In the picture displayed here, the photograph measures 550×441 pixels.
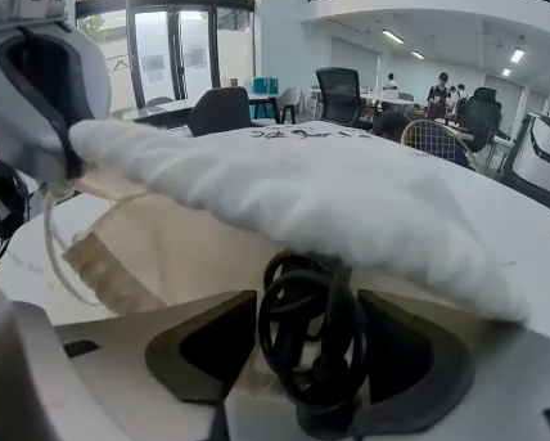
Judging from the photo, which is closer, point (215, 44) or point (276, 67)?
point (215, 44)

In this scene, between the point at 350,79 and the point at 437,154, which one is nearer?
the point at 437,154

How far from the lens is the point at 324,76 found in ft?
5.091

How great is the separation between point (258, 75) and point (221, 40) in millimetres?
1141

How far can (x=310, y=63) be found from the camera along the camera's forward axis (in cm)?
414.2

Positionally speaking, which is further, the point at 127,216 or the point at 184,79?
the point at 184,79

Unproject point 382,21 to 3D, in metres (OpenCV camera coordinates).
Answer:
(2.318, -4.613, 2.682)

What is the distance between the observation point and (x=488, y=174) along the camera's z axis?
176.2cm

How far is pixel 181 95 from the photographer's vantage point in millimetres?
3387

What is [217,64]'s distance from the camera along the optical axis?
336.4 centimetres

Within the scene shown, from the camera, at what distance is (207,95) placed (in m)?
0.971

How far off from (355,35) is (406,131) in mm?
6434

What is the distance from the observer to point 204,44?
3.007m

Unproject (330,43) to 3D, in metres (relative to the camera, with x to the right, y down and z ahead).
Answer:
(1.403, -4.981, 4.002)

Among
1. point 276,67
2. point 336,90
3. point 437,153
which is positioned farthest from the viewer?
point 276,67

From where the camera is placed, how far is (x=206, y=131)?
3.757 feet

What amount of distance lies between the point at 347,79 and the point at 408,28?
4278mm

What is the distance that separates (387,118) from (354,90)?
822 mm

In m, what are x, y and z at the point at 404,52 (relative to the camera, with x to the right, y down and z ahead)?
(3.675, -4.972, 3.677)

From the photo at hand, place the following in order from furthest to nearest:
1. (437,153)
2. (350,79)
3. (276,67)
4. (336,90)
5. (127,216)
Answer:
1. (276,67)
2. (336,90)
3. (350,79)
4. (437,153)
5. (127,216)

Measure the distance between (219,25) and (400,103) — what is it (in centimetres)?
409.5

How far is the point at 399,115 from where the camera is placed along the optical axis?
84.2cm

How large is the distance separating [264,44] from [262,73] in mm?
681
